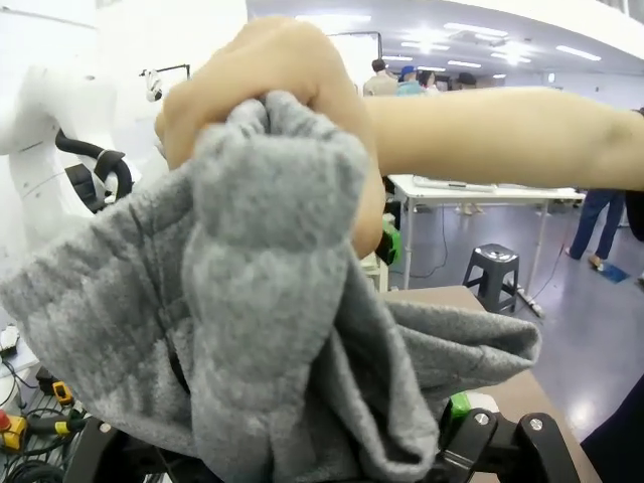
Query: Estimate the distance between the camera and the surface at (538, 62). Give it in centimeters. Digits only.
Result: 476
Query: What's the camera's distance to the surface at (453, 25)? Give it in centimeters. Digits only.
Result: 416
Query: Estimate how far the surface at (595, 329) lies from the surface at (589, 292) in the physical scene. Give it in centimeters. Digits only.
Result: 53
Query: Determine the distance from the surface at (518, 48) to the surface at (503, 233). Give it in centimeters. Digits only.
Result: 348
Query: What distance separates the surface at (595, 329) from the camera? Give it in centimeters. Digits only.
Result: 190
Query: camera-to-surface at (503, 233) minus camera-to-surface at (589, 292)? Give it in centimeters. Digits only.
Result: 113
